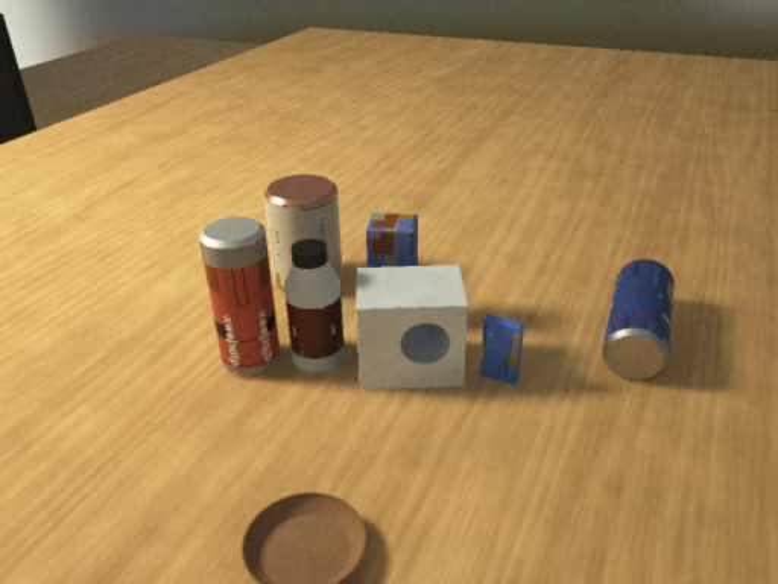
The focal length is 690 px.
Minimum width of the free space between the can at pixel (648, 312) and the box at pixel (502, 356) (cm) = 7
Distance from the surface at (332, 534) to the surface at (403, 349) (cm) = 17
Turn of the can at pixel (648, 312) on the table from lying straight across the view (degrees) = 69
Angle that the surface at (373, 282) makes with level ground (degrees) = 0
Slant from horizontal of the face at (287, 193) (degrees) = 2
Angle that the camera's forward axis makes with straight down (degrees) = 58
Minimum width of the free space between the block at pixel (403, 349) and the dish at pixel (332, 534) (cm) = 13
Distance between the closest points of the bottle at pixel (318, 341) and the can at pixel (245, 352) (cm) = 1
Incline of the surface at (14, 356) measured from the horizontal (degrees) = 0
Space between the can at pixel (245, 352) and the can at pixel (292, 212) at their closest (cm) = 8
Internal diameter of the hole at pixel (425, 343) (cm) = 4
